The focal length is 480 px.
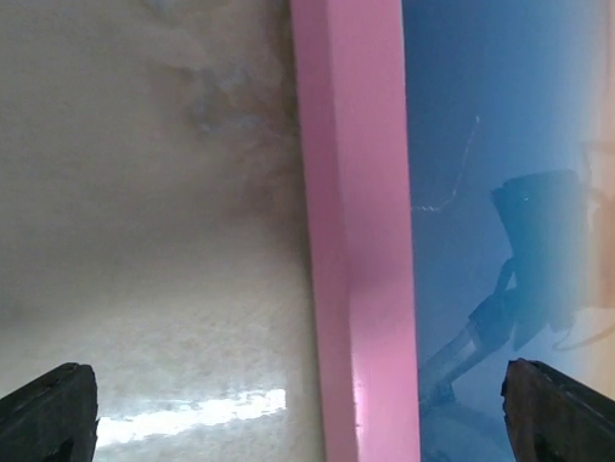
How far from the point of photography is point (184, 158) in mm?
122

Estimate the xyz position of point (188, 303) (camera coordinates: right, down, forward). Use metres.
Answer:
(-0.032, 0.019, 0.128)

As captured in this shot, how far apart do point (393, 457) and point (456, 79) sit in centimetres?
11.3

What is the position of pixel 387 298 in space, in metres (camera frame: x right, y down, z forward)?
(0.020, 0.017, 0.122)

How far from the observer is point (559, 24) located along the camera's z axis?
16.3 cm

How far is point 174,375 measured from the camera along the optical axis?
12.9 cm

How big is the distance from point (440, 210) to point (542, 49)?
0.067m

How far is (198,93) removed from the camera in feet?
0.397

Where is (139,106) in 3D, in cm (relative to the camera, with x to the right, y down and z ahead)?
(-4.2, -3.1, 11.6)

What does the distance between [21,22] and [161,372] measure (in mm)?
92

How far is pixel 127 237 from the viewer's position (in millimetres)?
119

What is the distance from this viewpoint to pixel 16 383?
0.371ft

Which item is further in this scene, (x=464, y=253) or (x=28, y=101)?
(x=464, y=253)

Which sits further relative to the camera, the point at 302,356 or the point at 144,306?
the point at 302,356

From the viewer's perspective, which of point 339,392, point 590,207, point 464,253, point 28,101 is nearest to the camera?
point 28,101

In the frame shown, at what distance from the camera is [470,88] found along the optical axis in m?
0.150

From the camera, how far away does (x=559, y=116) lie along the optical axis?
16.8 centimetres

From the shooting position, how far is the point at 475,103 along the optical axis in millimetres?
152

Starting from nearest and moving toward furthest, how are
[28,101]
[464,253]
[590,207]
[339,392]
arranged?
1. [28,101]
2. [339,392]
3. [464,253]
4. [590,207]

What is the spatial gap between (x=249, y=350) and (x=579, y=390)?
0.279 feet

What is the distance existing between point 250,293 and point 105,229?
43 millimetres

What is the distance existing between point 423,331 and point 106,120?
0.374ft

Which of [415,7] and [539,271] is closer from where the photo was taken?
[415,7]
